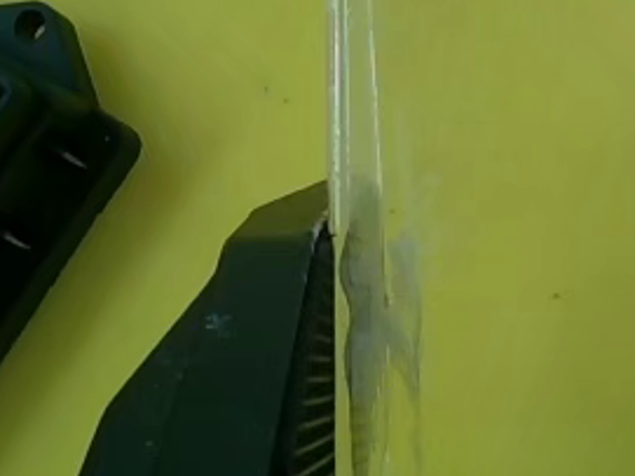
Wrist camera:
Prompt: Guess how far point (134,184) is from the lens.
[a] 29.6 cm [b] 128.1 cm [c] 14.2 cm [d] 61.6 cm
Response: c

Prompt: What is the true 3D distance from point (226,134) to point (43,137)?
[a] 0.7 cm [b] 1.3 cm [c] 4.8 cm [d] 2.5 cm
Response: d

Prompt: How far into the scene is point (226,134), counting from the camera?
[a] 9.2 cm [b] 13.7 cm
Response: b

Prompt: How far off is point (202,446) from whoever took this picture?
[a] 6.6 cm [b] 2.1 cm [c] 4.5 cm [d] 3.0 cm
Response: a

Prompt: What depth does the camera see point (43,137) at?
[a] 19.0 cm [b] 9.3 cm [c] 13.3 cm
Response: c

